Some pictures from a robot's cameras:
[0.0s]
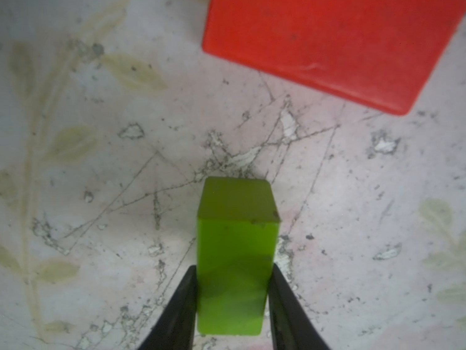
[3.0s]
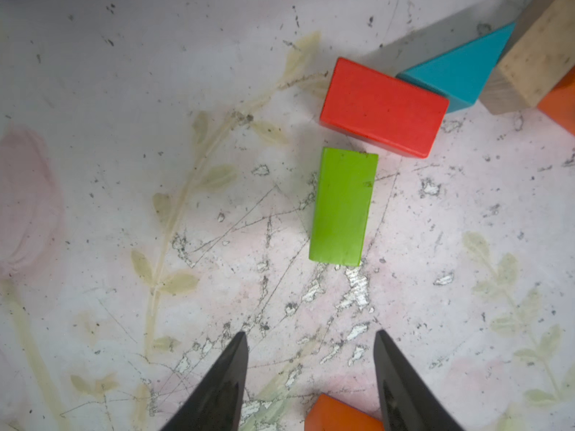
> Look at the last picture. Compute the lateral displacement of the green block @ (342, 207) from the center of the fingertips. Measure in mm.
17 to the right
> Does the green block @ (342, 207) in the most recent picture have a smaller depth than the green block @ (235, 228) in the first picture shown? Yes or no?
No
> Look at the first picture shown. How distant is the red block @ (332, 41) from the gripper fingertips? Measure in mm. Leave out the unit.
92
